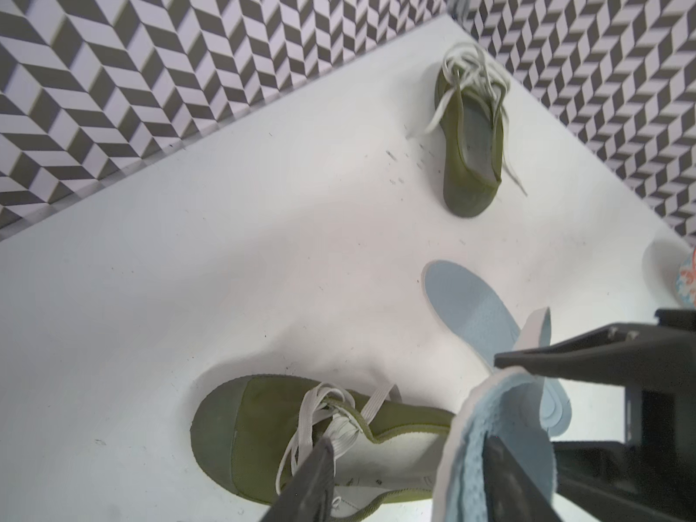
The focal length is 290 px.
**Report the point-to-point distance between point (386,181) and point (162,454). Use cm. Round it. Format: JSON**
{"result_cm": 37}

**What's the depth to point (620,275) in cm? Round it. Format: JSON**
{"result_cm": 38}

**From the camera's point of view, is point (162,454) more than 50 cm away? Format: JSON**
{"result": false}

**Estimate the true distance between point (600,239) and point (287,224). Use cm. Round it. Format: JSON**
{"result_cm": 45}

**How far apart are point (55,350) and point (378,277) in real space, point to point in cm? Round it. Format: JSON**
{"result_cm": 32}

